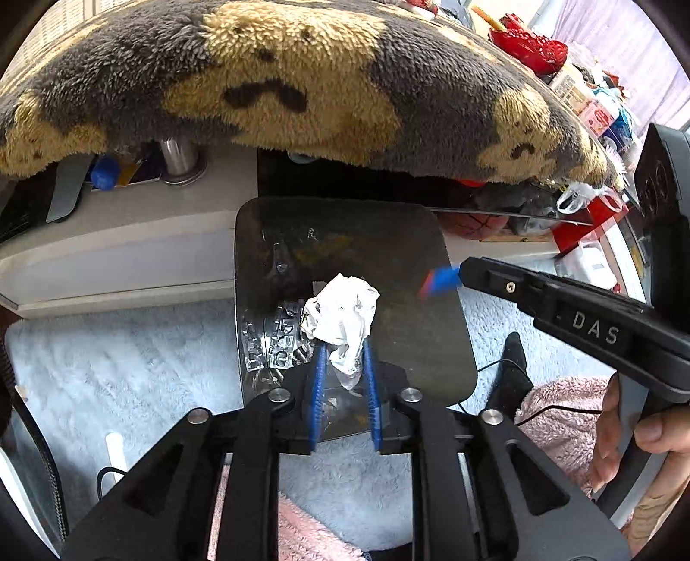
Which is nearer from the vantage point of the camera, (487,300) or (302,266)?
(302,266)

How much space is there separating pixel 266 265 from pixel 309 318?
75 mm

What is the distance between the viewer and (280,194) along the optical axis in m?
0.232

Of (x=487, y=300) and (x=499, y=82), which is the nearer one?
(x=499, y=82)

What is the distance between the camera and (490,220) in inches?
16.27

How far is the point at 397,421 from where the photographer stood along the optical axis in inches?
2.86

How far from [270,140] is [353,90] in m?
0.053

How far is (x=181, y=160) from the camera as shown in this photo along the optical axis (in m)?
0.192

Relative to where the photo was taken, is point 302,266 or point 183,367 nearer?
point 302,266

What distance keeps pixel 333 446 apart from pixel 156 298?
360 mm

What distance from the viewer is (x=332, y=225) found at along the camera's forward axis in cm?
22.1

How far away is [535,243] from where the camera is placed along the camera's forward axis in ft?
2.023

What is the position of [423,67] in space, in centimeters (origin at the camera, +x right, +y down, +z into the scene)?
(3.9, -10.5, 9.7)

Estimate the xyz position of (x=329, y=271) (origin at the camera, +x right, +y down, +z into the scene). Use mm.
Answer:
(-12, -5, 207)

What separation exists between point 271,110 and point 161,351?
393mm

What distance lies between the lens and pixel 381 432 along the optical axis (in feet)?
0.227

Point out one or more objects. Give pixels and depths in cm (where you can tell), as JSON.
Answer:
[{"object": "white low ledge", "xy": [130, 242], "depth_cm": 19.8}, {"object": "open dark bin", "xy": [414, 268], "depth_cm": 23.4}, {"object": "crumpled white tissue", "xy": [345, 307]}]

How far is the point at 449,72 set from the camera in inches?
3.98
